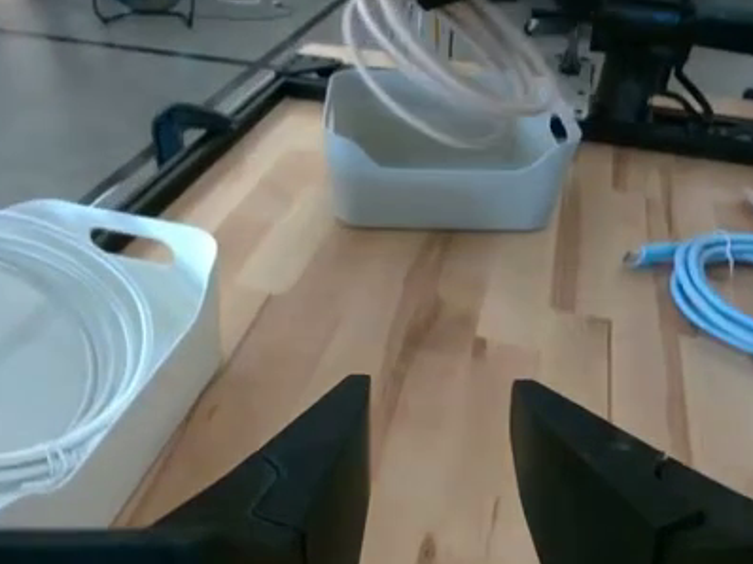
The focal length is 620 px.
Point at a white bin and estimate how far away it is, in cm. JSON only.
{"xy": [407, 180], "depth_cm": 46.5}
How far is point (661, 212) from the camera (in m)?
0.52
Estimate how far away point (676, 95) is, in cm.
58.6
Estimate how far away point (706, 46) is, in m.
0.85
